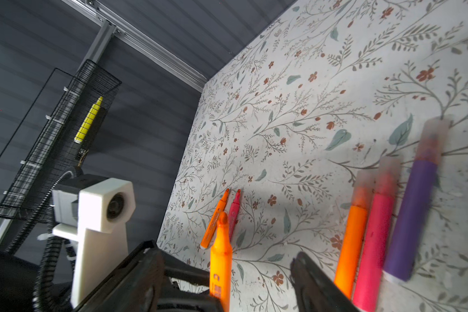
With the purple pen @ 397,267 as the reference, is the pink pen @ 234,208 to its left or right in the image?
left

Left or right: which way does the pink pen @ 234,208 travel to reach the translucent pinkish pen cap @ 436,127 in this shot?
right

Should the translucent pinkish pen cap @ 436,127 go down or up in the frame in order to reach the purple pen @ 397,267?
down

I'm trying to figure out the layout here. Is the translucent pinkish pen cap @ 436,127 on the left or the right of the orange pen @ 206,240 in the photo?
right

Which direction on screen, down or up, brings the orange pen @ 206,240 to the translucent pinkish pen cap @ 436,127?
up

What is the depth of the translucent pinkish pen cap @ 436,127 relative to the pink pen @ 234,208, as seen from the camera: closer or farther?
closer

